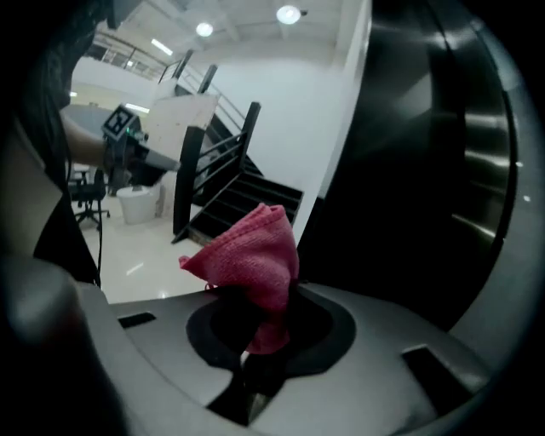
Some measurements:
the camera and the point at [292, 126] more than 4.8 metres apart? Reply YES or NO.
NO
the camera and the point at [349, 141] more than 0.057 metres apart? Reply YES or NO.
YES
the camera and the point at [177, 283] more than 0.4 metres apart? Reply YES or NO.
YES
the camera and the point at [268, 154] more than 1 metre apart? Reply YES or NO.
YES
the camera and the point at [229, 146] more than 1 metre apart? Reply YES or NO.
YES
